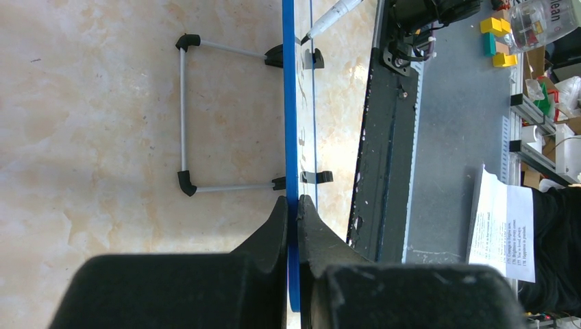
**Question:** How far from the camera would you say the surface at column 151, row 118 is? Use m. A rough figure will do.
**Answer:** It's roughly 0.27 m from the lens.

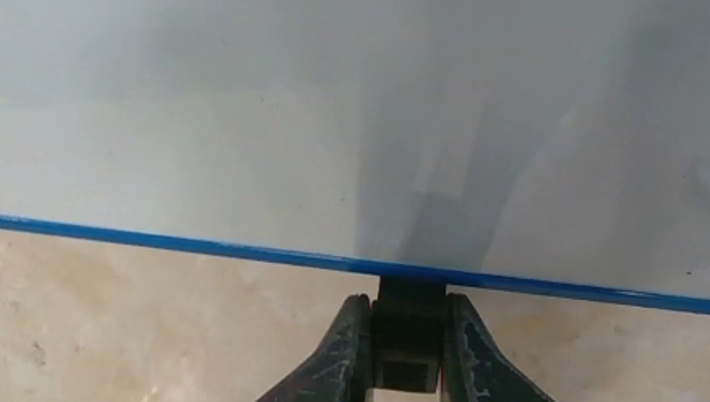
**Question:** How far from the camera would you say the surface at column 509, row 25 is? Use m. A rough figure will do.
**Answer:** It's roughly 0.09 m from the lens.

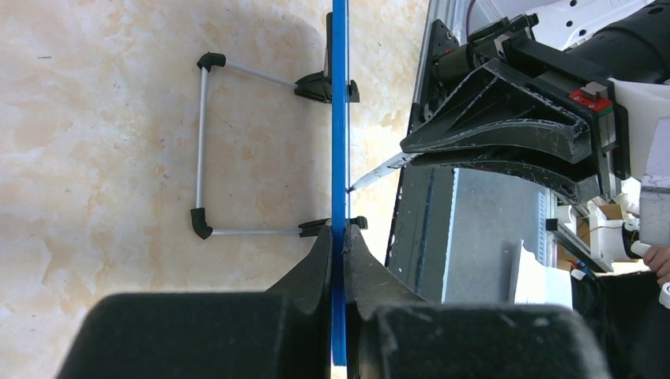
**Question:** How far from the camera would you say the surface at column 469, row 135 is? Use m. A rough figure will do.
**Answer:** It's roughly 0.21 m from the lens.

